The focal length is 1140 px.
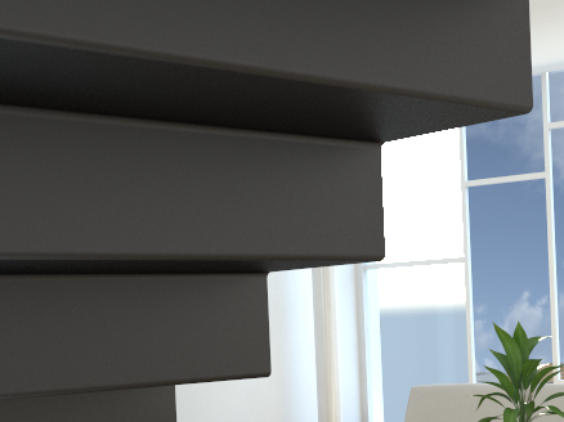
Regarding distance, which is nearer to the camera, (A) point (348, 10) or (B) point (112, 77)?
(B) point (112, 77)

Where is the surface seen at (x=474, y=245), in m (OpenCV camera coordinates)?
(1.25, 0.23, 7.63)

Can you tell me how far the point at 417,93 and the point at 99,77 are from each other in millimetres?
389

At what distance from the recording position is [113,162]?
4.37ft

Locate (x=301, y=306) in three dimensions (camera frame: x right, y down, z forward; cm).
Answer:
(13, 61, 726)

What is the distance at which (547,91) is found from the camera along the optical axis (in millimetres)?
7478

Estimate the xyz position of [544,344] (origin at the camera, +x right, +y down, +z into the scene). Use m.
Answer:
(1.65, 0.85, 7.37)

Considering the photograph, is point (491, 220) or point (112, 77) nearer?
point (112, 77)

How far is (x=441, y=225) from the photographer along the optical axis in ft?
25.4

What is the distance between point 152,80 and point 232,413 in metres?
5.42

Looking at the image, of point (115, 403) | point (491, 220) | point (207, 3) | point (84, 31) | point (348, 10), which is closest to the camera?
point (84, 31)

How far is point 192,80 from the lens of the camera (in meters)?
1.18

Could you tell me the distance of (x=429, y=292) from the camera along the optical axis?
305 inches

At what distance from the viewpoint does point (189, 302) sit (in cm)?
170

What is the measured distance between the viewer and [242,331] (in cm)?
177

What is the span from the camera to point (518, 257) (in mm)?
7490

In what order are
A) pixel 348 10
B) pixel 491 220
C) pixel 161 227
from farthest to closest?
pixel 491 220 > pixel 161 227 > pixel 348 10

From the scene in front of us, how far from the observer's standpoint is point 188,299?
1.70 meters

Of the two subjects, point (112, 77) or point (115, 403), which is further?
point (115, 403)

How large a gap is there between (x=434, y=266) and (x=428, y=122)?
631 cm

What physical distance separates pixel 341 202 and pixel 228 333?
11.8 inches

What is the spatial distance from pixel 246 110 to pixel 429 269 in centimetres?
652

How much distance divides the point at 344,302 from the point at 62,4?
686 cm
